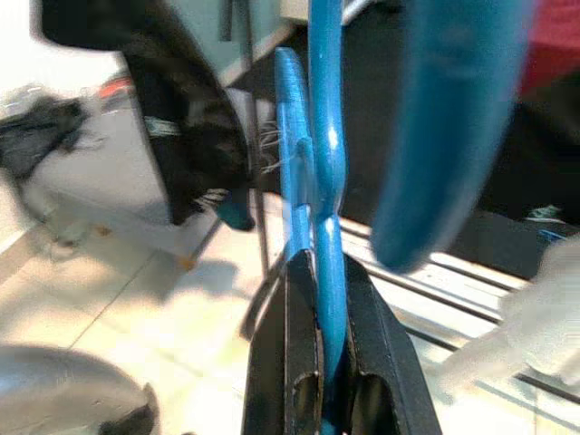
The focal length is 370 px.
closest to cam between the spot at pixel (187, 303) and the spot at pixel (53, 197)?
Answer:
The spot at pixel (53, 197)
closest to cam between the spot at pixel (439, 242) and the spot at pixel (18, 261)?
Answer:
The spot at pixel (439, 242)
closest to cam between the spot at pixel (459, 401) and the spot at pixel (468, 265)?
Answer:
The spot at pixel (459, 401)
How far does the spot at pixel (53, 197) sit from the spot at pixel (187, 303)?
Answer:
About 43.9 cm
How far off is the spot at pixel (61, 198) from whoever took this picture?
Answer:
About 87.0 cm
